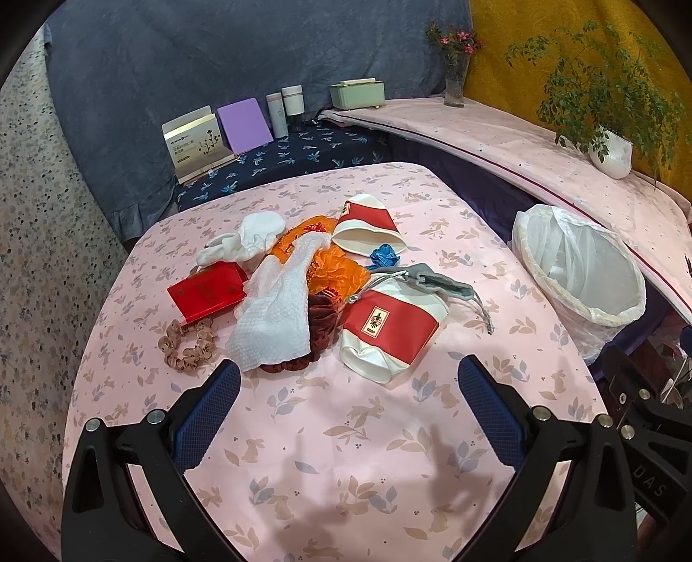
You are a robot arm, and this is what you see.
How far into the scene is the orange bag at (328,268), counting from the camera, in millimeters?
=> It's 268 millimeters away.
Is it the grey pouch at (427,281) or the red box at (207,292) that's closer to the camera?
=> The grey pouch is closest.
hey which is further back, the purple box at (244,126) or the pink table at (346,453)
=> The purple box is deeper.
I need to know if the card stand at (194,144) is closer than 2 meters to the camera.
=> Yes
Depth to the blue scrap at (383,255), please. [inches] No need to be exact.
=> Approximately 12 inches.
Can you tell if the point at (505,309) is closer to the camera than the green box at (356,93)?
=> Yes
